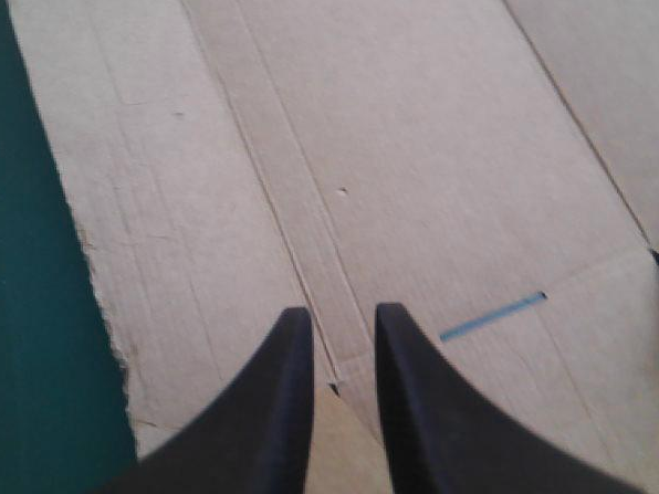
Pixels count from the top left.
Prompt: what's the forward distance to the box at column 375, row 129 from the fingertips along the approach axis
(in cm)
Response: 20.8 cm

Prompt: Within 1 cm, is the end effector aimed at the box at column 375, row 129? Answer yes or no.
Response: no

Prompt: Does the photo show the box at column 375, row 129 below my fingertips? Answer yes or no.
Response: no

